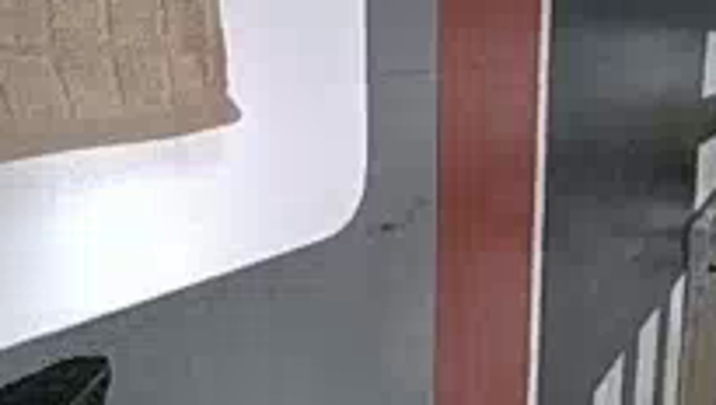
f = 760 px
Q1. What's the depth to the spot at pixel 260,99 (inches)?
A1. Somewhere near 16.1 inches.

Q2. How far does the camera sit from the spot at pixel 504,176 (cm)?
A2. The depth is 274.7 centimeters.

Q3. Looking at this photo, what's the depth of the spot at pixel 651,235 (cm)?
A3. Close to 499.0 centimeters.

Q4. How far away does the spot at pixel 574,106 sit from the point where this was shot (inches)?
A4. That's 131.1 inches.

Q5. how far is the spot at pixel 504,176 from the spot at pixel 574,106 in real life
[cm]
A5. About 80.0 centimeters, straight-line.

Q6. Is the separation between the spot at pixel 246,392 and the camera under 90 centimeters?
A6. No

